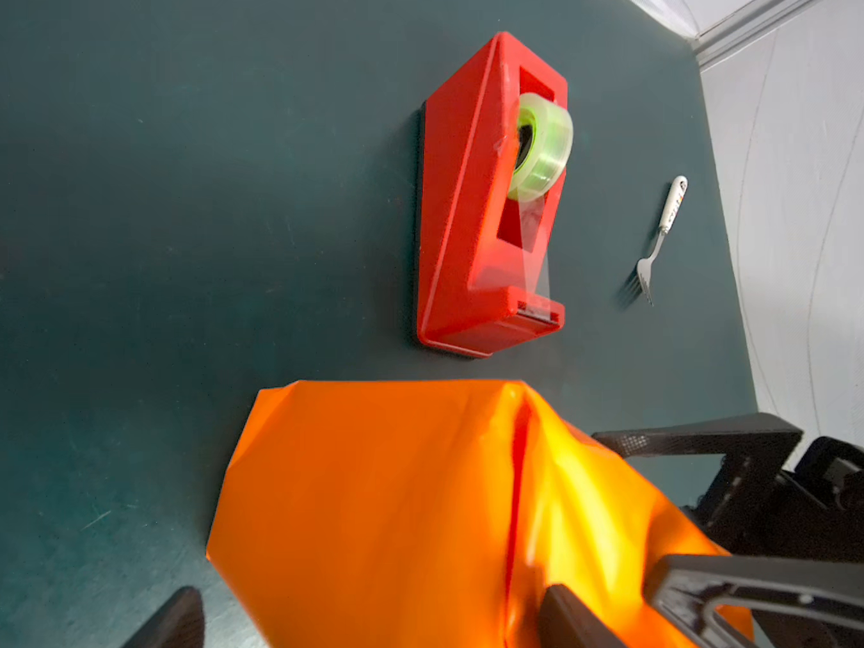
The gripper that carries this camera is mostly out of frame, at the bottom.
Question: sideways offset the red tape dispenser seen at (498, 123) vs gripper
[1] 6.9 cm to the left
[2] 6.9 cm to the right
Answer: 2

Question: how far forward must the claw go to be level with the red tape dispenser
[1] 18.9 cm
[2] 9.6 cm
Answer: 1

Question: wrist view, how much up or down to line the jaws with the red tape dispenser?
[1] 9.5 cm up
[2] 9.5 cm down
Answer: 1

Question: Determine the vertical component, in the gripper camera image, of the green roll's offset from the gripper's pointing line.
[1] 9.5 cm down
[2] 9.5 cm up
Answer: 2

